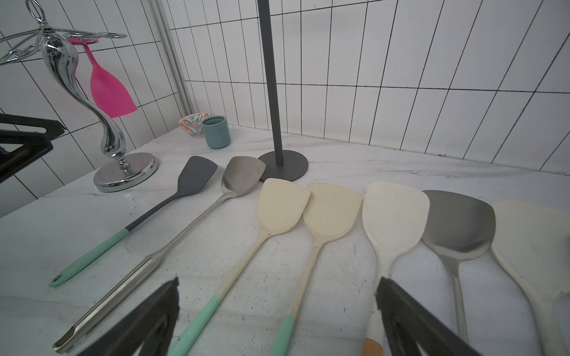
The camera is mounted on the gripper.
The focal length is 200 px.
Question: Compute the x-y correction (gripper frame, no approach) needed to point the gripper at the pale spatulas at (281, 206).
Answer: Right: 0.006 meters, down: 0.113 meters.

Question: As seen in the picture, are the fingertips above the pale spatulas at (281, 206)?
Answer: No.

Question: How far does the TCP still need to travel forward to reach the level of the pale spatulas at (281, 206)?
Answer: 0.234 meters.

